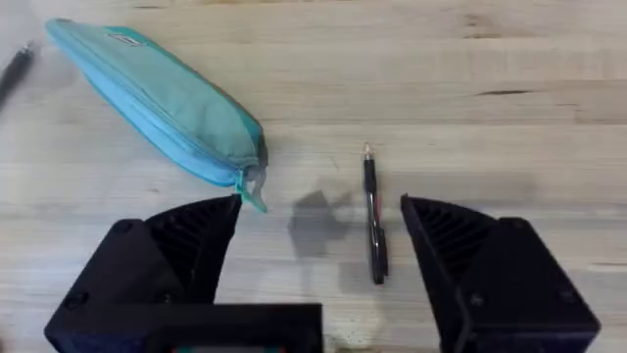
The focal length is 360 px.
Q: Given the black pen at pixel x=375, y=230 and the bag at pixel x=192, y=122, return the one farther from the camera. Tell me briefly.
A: The black pen lies farther out.
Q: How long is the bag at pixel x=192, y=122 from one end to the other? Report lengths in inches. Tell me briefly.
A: 8.9 inches or so.
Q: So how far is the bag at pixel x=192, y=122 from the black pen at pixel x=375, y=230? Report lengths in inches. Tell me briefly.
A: ~8.1 inches
